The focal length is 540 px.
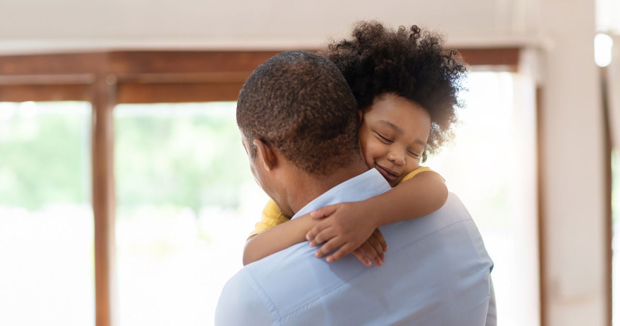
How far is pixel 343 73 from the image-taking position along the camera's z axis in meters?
1.15

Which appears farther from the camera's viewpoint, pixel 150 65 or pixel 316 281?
pixel 150 65

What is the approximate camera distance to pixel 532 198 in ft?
9.03

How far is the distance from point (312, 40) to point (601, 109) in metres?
1.51

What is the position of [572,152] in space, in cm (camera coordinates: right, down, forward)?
(133, -5, 275)

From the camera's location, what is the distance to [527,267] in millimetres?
2781

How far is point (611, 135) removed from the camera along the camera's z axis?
2.76m

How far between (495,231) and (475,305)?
218 cm

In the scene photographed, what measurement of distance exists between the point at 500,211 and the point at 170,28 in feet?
6.43

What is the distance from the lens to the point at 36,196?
114 inches

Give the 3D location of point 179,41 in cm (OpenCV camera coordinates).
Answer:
(-65, -61, 270)

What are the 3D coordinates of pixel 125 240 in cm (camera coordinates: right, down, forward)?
(-97, 41, 286)

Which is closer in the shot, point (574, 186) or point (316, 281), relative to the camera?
point (316, 281)

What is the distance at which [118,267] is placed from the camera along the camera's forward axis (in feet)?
9.32

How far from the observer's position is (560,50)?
273 centimetres

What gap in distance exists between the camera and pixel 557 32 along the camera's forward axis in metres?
2.73

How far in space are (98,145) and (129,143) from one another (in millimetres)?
151

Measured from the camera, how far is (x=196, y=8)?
2732mm

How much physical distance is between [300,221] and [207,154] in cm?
212

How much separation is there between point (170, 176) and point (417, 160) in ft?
6.45

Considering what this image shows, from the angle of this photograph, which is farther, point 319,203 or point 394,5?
point 394,5
